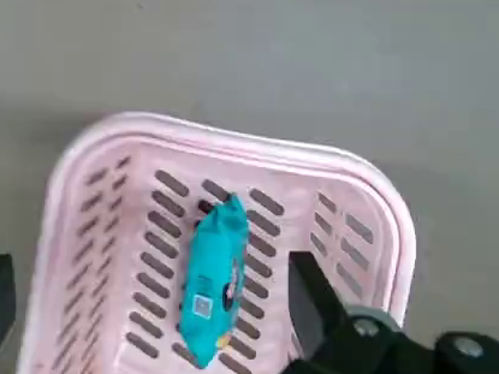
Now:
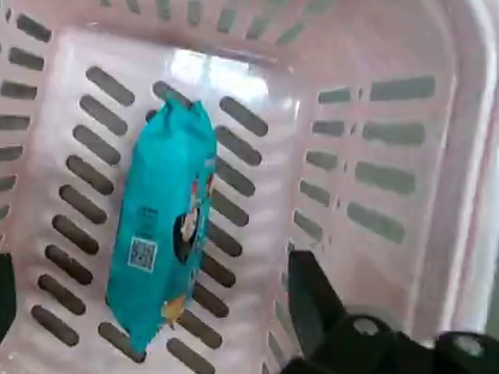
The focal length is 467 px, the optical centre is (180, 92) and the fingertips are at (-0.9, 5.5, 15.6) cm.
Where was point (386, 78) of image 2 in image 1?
[353, 216]
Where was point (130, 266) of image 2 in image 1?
[194, 313]
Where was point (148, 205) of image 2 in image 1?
[204, 274]
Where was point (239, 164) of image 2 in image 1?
[265, 235]
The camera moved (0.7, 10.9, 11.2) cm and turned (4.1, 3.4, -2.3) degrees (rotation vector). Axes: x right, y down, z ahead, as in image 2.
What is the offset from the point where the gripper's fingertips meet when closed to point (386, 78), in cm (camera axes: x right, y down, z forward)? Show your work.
Same point in image 1: (353, 216)
Lens distortion: small
With the camera's turn undone = (353, 216) rotated by (-4.1, -3.4, 2.3) degrees = (320, 256)
Shift in y = 256 - 78 = 178 px
Pixels from centre = 256 - 92 = 164 px
Depth = (focal length · move down - pixels from centre · move ahead) / shift = (467 · 10.9 - 164 · 11.2) / 178 = (5090.3 - 1836.8) / 178 = 3253.5 / 178 = 18.3 cm
Right of the camera = (x - centre x) · depth / focal length = (386 - 180) · 18.3 / 467 = 8.1 cm
Down from the camera = (y - centre y) · depth / focal length = (78 - 92) · 18.3 / 467 = -0.5 cm
From the fingertips = (right, down, depth) - fingertips = (8.1, -0.5, 18.3) - (-0.9, 5.5, 15.6) = (9.0, -6.0, 2.7) cm
Between the fingers? no
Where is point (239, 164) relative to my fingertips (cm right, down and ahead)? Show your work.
Same point in image 1: (265, 235)
Lens distortion: small
With the camera's turn undone = (265, 235) rotated by (-4.1, -3.4, 2.3) degrees = (232, 274)
Shift in y = 274 - 164 = 110 px
Pixels from centre = 274 - 92 = 182 px
Depth = (focal length · move down - pixels from centre · move ahead) / shift = (467 · 10.9 - 182 · 11.2) / 110 = (5090.3 - 2038.4) / 110 = 3051.9 / 110 = 27.7 cm
Right of the camera = (x - centre x) · depth / focal length = (239 - 180) · 27.7 / 467 = 3.5 cm
Down from the camera = (y - centre y) · depth / focal length = (164 - 92) · 27.7 / 467 = 4.3 cm
From the fingertips = (right, down, depth) - fingertips = (3.5, 4.3, 27.7) - (-0.9, 5.5, 15.6) = (4.4, -1.2, 12.1) cm
Between the fingers? no
